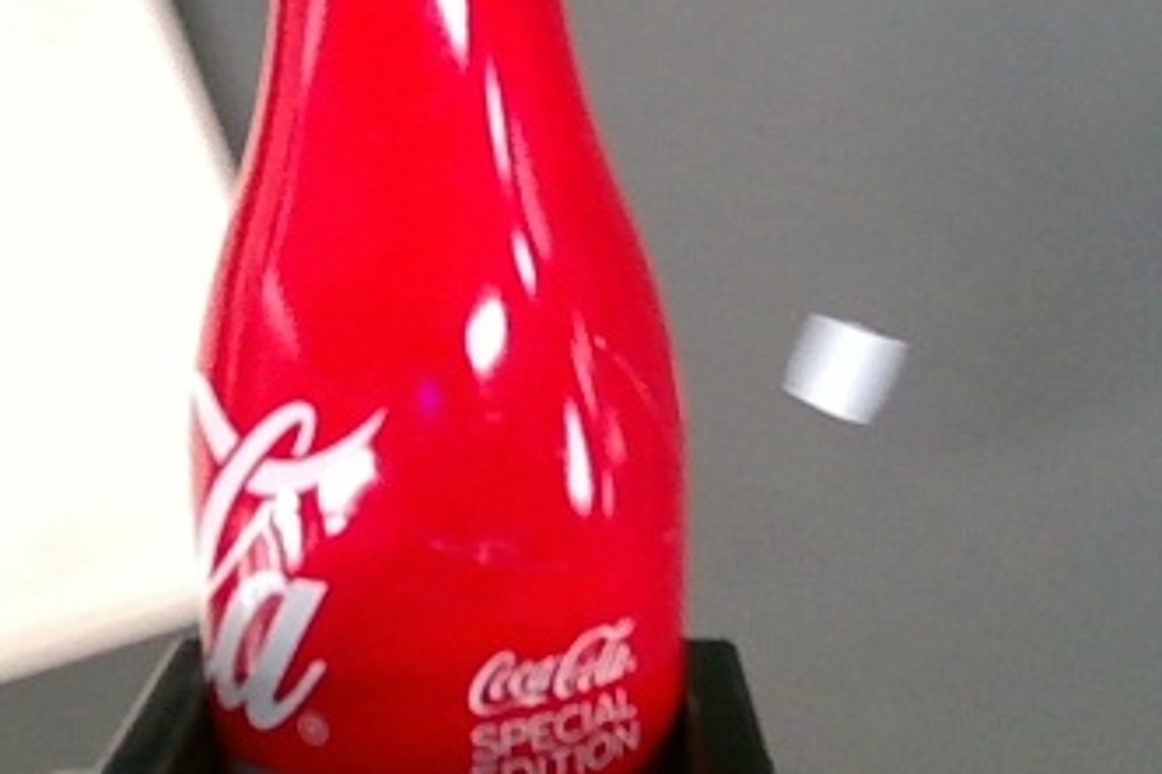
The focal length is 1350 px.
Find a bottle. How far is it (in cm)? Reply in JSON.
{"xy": [442, 450], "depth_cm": 11.8}
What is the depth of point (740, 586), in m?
0.436
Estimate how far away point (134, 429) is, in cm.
41.6
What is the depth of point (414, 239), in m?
0.119
